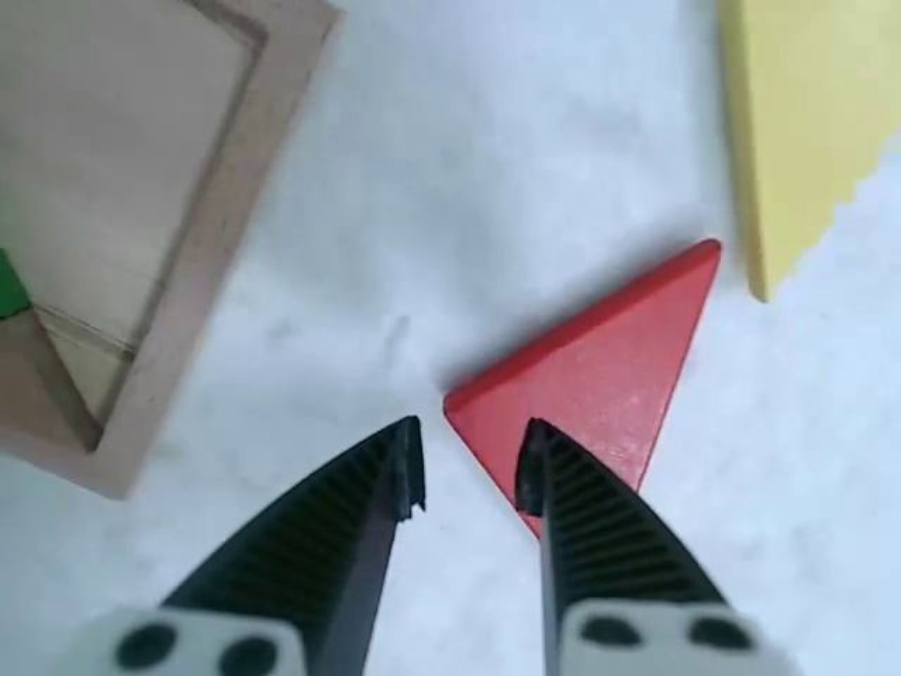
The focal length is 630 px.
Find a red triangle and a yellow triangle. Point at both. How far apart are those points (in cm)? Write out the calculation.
Red triangle: at (599, 376), depth ≈ 14.0 cm
Yellow triangle: at (811, 64), depth ≈ 11.9 cm
Offset across the image ≈ 6.9 cm
Depth offset = 14.0 − 11.9 = 2.1 cm
Distance = √(offset across the image² + depth offset²) = √(6.9² + 2.1²) = 7.2 cm
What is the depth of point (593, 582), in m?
0.08
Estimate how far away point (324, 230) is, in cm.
13.5
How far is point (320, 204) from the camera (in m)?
0.13
